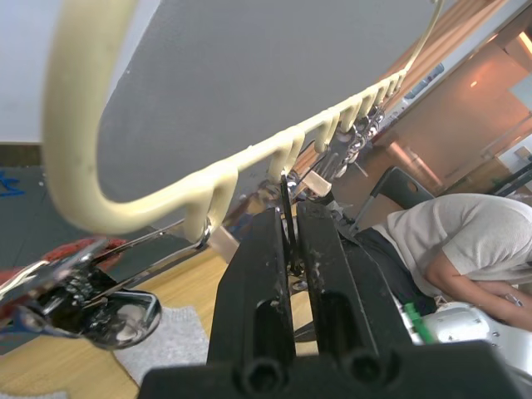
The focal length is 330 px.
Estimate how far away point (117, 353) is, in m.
0.29
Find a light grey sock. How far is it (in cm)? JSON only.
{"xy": [178, 342], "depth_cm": 33.1}
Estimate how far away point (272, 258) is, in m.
0.07
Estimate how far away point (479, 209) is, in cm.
93.0
